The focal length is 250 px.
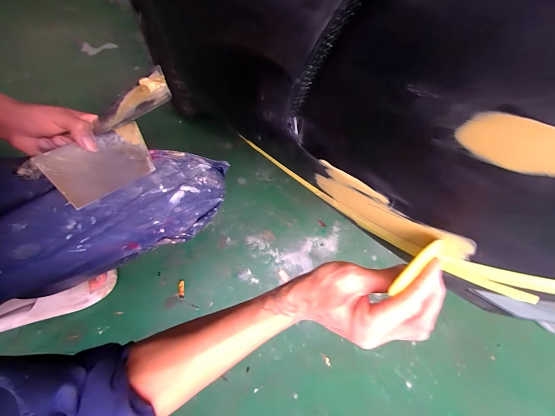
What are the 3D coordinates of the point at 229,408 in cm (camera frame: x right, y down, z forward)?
(-8.8, 37.0, 47.1)

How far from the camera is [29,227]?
0.31 meters

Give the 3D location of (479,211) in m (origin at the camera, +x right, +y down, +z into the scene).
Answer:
(0.141, 0.002, 0.178)

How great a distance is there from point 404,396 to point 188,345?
0.45 meters

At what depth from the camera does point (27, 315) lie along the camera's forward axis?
1.644 feet

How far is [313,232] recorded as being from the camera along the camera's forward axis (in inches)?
25.52

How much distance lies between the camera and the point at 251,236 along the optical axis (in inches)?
25.48

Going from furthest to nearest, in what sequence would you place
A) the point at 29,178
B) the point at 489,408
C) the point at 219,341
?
the point at 489,408 → the point at 29,178 → the point at 219,341

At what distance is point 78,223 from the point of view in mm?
340

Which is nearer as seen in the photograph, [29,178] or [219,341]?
[219,341]

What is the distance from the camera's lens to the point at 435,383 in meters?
0.48

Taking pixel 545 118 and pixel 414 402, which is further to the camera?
pixel 414 402

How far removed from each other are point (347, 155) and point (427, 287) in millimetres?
136

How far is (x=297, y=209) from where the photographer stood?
0.68 metres

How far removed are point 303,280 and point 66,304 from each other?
55.2 cm

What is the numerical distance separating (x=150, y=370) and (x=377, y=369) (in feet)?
1.45

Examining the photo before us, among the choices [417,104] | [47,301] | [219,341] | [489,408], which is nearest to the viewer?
[417,104]

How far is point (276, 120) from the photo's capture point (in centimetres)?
43.4

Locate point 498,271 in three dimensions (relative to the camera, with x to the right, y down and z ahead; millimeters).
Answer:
(190, 55, 219)

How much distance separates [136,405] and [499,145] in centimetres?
32.8

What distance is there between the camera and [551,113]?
11.4cm

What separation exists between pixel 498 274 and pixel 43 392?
385mm

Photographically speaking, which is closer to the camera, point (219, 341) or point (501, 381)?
point (219, 341)
